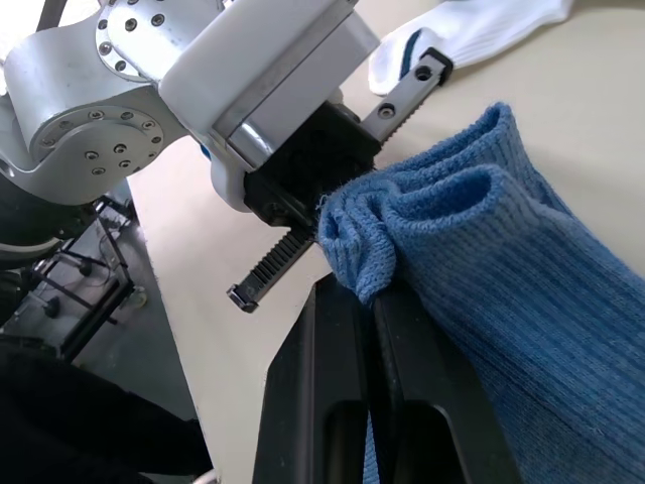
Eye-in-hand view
Give me the depth of pixel (358, 246). (Unit: inches) Tell me briefly.
Looks like 3.1 inches.
Give me the depth of pixel (31, 118). (Unit: inches) Tell me briefly.
Looks like 6.4 inches.
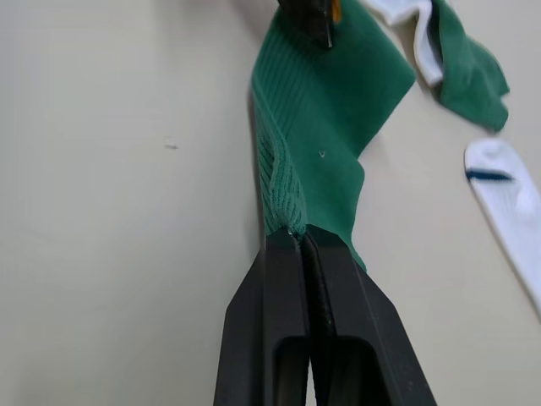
Give me the depth of pixel (308, 131). (Unit: inches) Tell me briefly.
Looks like 6.4 inches.
Give me the depth of pixel (240, 200). (Unit: inches) Tell me briefly.
Looks like 5.6 inches.
